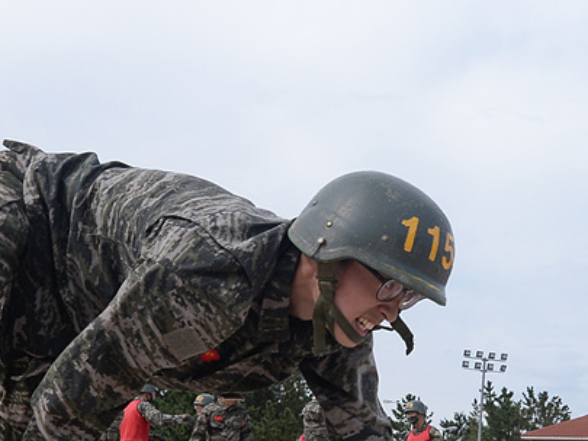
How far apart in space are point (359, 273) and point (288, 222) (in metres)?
0.31

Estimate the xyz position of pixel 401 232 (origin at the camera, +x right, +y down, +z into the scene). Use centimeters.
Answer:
(36, 4, 409)

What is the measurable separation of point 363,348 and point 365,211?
0.65 m

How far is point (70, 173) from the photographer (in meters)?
4.73

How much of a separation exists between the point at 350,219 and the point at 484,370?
48.5 metres

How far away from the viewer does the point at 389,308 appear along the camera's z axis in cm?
419

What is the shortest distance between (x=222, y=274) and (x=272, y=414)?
4769 centimetres

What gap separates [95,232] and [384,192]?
45.2 inches

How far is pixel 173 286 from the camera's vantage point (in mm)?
3806

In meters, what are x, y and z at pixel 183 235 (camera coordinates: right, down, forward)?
(-0.37, 0.05, 3.92)

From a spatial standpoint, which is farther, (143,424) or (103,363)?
(143,424)

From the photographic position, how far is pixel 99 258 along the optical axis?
14.8ft

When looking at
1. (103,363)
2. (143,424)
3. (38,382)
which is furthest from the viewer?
(143,424)

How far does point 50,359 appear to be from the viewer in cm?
484

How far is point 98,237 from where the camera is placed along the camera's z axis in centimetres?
451

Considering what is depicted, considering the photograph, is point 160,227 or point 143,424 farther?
point 143,424

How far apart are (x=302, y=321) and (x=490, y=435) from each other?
76.2 meters

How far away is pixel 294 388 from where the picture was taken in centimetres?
5697

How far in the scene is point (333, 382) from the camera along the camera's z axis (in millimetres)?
4485

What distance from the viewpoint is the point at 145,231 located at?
13.8 ft

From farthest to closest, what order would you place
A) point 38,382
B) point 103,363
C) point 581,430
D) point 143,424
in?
point 581,430 → point 143,424 → point 38,382 → point 103,363

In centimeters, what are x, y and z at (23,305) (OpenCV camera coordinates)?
(-112, 35, 477)

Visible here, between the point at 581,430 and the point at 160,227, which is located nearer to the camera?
the point at 160,227
